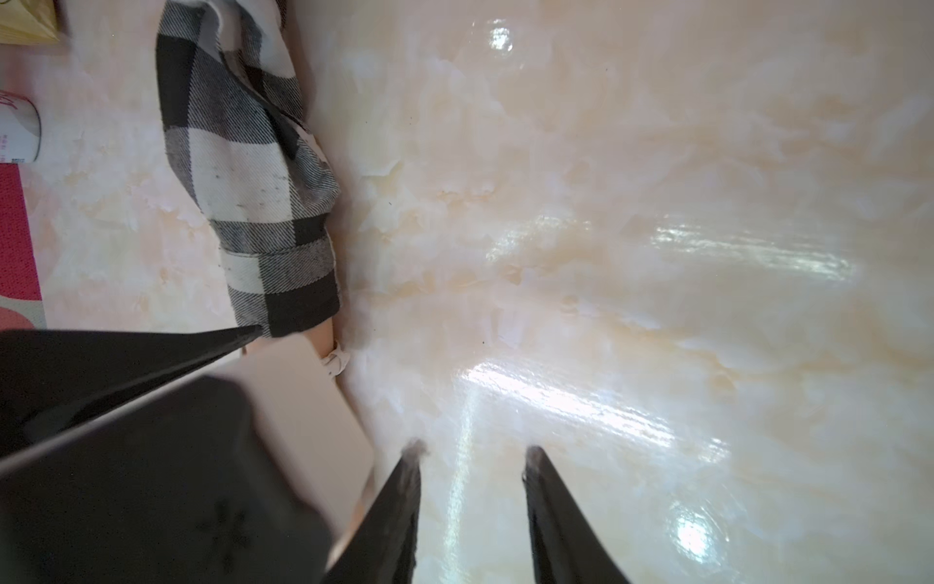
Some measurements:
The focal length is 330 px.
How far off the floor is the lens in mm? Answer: 151
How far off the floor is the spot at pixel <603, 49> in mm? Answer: 0
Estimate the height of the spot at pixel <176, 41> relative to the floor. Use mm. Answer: 54
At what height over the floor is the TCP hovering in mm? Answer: 72
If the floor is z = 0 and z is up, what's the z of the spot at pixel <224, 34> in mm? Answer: 46
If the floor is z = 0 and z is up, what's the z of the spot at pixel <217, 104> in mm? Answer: 48
